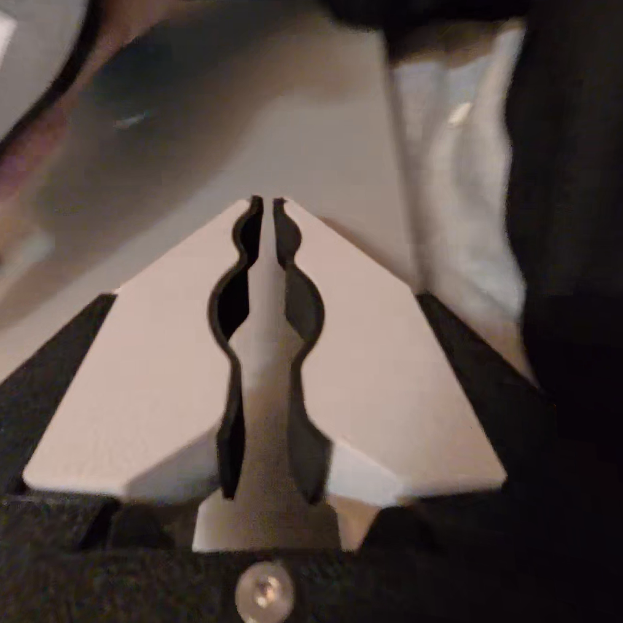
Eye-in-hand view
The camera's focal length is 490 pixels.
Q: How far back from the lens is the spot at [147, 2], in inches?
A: Around 5.4 inches
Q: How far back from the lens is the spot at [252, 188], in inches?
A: Around 7.0 inches
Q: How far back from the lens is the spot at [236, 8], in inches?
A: Around 8.0 inches
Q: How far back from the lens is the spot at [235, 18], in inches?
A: Around 7.9 inches
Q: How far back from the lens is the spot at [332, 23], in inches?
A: Around 7.7 inches
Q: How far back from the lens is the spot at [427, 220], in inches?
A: Around 6.9 inches
